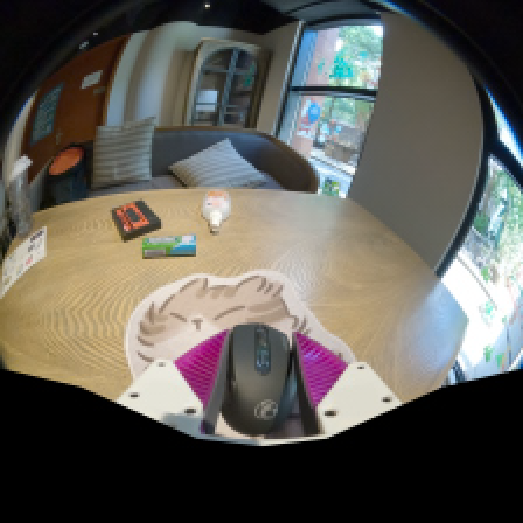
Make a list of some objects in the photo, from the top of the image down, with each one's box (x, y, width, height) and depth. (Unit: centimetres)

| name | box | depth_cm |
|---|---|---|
| striped pillow | [91, 117, 65, 72] | 87.5 |
| gray sofa | [30, 126, 290, 84] | 123.3 |
| striped pillow | [170, 138, 96, 49] | 107.6 |
| clear plastic bottle | [203, 189, 28, 44] | 39.9 |
| black and orange cassette | [112, 201, 49, 39] | 31.8 |
| green and blue box | [142, 236, 54, 23] | 28.6 |
| cat-shaped mouse pad | [126, 271, 229, 107] | 22.0 |

